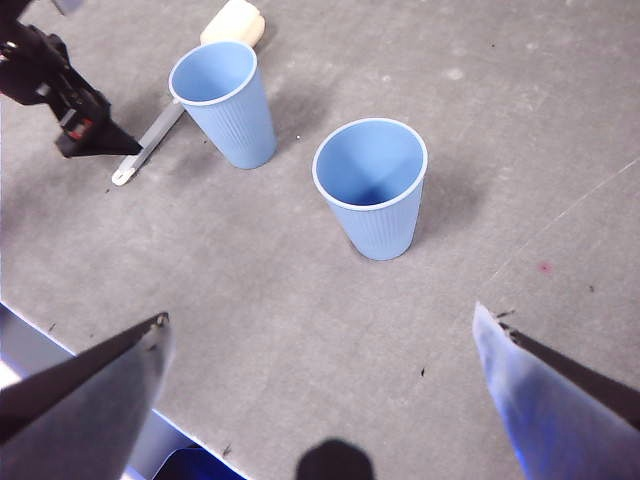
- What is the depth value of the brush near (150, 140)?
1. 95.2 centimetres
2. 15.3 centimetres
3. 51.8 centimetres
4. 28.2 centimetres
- 3
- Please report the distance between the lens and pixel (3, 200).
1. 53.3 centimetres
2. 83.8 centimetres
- 1
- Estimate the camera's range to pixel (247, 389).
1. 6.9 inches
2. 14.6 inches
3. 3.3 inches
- 2
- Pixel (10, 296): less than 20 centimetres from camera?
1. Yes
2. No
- 2
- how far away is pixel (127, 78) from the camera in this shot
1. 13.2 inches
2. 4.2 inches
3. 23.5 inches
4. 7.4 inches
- 3
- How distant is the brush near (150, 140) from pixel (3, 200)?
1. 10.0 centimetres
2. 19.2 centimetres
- 2
